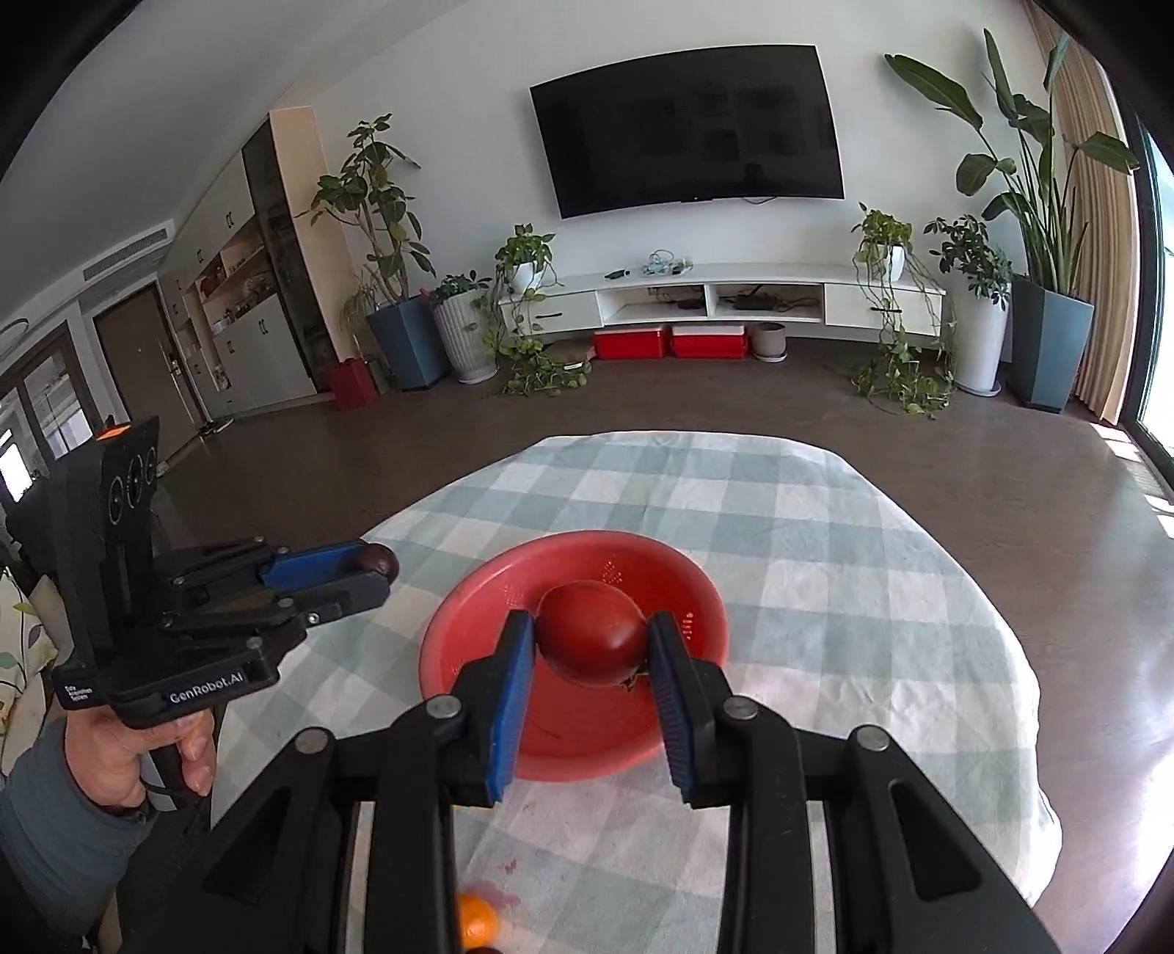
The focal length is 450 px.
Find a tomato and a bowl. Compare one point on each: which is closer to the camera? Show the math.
Tomato: at (593, 637), depth ≈ 11.0 cm
Bowl: at (580, 733), depth ≈ 26.8 cm
Depths: 11.0 < 26.8
Closer: tomato
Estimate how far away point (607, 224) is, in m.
1.914
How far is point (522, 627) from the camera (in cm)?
11.0
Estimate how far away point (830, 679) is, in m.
0.256
